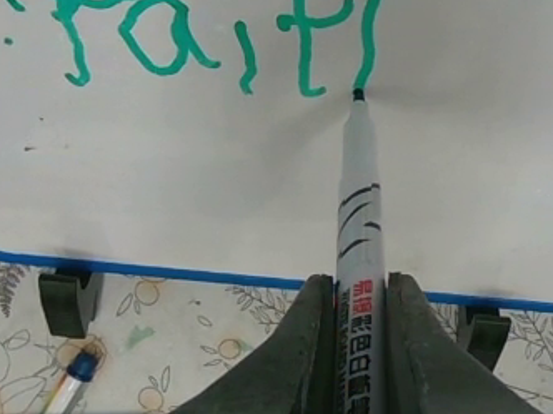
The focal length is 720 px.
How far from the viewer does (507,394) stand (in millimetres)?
81

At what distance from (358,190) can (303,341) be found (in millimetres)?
62

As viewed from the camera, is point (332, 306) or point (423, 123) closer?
point (332, 306)

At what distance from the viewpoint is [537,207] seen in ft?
0.719

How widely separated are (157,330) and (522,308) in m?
0.142

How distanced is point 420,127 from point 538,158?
0.037 metres

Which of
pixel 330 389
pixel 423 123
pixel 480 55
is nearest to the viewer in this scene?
pixel 330 389

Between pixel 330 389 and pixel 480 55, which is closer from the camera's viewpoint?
pixel 330 389

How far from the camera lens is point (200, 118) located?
8.18 inches

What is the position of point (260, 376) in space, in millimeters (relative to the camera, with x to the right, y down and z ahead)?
(-2, 21, 91)

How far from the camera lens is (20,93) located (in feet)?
0.684

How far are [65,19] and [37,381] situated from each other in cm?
16.3

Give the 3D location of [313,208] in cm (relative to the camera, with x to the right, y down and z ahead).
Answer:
(1.3, 0.0, 23.3)

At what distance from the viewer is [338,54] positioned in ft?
0.603

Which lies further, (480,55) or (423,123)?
(423,123)

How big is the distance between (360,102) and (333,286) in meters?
0.069

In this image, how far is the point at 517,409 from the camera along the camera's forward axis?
0.257 ft

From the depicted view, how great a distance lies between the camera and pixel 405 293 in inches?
4.94

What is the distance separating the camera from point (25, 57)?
0.198m

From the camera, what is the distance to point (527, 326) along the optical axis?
27.9 centimetres

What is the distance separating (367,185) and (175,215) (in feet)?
0.325

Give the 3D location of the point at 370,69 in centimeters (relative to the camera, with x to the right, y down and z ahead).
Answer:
(2.5, -3.6, 18.6)

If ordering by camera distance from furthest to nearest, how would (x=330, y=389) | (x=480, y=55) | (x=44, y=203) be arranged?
1. (x=44, y=203)
2. (x=480, y=55)
3. (x=330, y=389)
